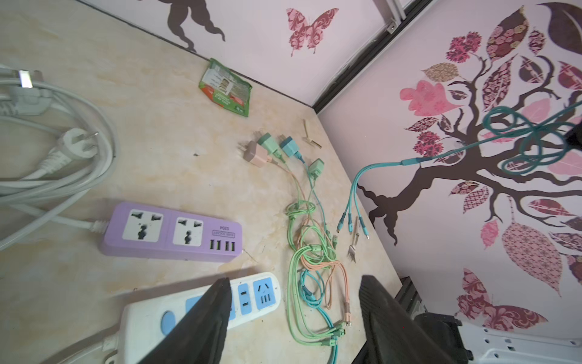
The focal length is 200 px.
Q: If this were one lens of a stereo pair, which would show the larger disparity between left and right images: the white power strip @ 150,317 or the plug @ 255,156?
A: The white power strip.
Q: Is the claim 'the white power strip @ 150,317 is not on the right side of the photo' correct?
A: Yes.
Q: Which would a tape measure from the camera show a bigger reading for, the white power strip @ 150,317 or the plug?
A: The plug.
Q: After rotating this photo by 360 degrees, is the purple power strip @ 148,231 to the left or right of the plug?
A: Left.
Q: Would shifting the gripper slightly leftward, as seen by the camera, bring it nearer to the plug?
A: Yes.
